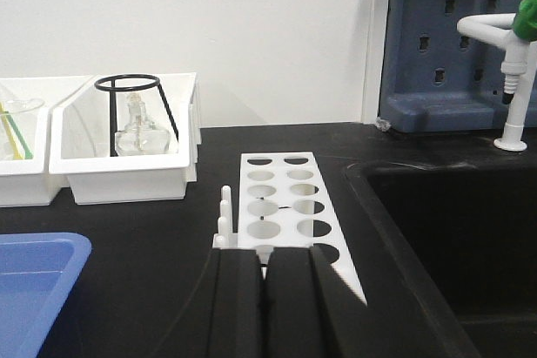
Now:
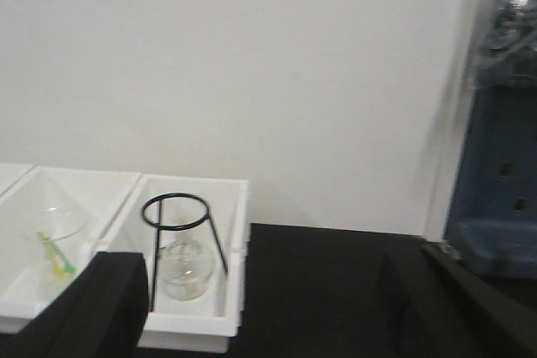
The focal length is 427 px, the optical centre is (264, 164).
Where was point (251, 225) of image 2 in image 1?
[205, 128]
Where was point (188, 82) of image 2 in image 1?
out of view
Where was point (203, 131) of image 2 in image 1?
[148, 37]
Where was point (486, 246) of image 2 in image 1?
[412, 110]
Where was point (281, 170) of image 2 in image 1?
[226, 69]
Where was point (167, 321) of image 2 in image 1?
[124, 161]
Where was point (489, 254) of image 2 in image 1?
[415, 114]
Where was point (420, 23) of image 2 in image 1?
out of view
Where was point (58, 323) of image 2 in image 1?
on the gripper
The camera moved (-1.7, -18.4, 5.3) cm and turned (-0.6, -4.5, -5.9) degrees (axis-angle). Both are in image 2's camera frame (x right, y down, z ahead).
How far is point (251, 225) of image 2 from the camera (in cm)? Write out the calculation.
In image 1: (205, 128)
Lens distortion: small
With the camera's turn undone = (205, 128) rotated by (0.6, 4.5, 5.9) degrees = (243, 120)
Parallax in y = 120 - 225 = -105 px
Pixels from centre = 120 - 164 = -44 px
Depth = (focal length * move down - pixels from centre * move ahead) / parallax = (427 * (-18.4) - (-44) * 5.3) / (-105) = (-7856.8 - (-233.2)) / (-105) = -7623.6 / (-105) = 72.6 cm
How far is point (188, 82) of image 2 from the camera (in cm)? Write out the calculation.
In image 1: out of view, so can't triangulate
Estimated depth ≈ 64.0 cm
